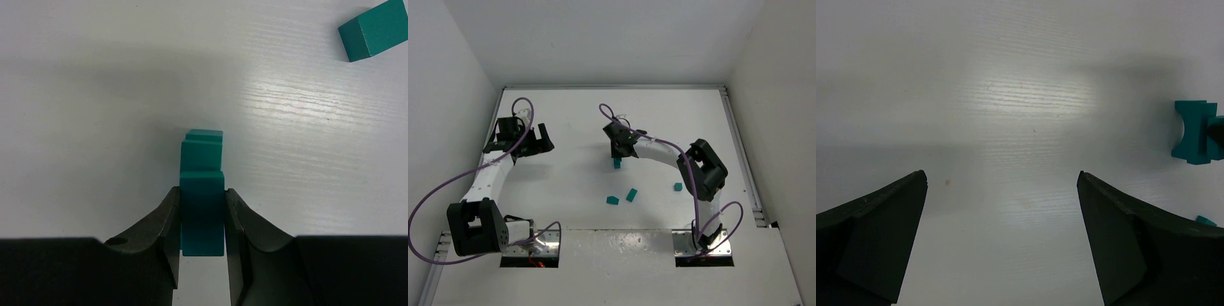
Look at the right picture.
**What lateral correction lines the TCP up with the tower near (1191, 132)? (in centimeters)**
23.0 centimetres right

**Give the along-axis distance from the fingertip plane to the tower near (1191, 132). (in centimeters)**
Roughly 13.6 centimetres

